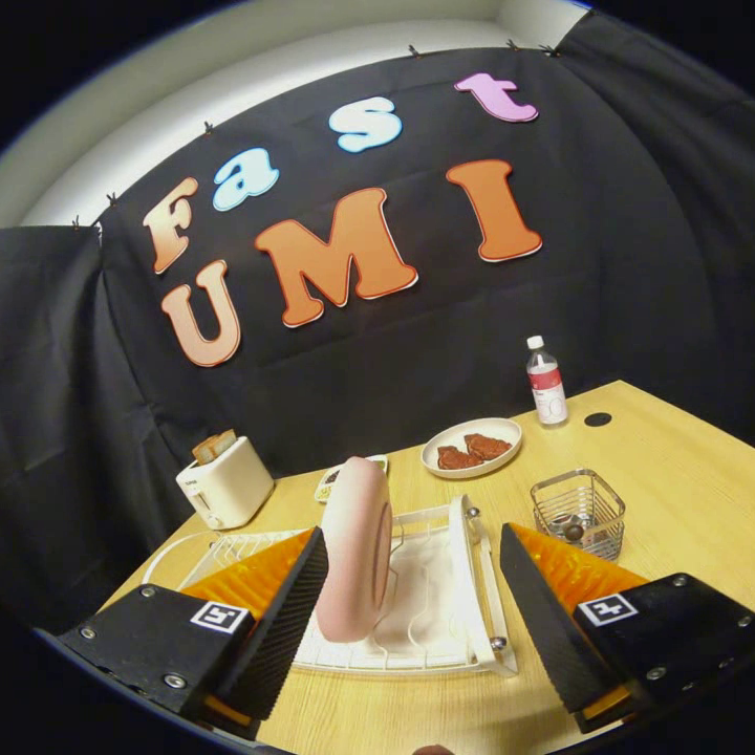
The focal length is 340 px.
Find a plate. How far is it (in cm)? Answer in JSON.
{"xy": [498, 428], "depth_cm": 67.8}
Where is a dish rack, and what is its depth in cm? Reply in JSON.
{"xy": [437, 635], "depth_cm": 23.3}
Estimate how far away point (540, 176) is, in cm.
62.4
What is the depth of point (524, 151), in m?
0.605
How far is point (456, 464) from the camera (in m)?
0.590
